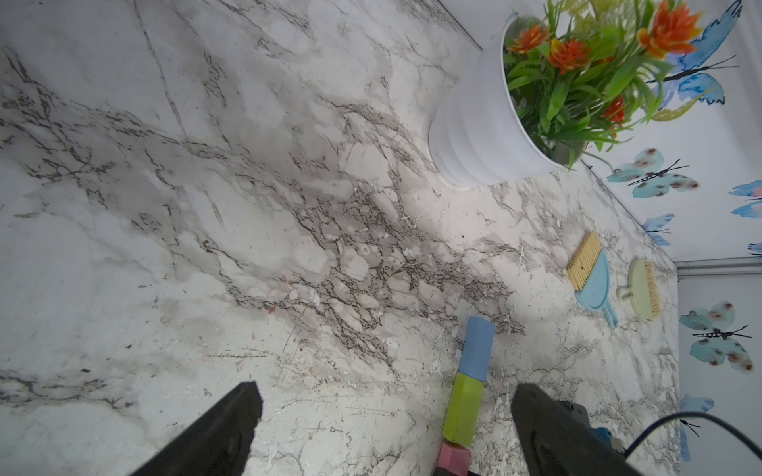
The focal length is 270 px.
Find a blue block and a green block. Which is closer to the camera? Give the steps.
Blue block: pixel (480, 334), depth ≈ 29.7 cm
Green block: pixel (458, 430), depth ≈ 26.6 cm
Comparison: 26.6 < 29.7
Answer: green block
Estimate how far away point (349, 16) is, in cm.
27.8
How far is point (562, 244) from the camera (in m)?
0.423
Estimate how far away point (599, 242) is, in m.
0.467
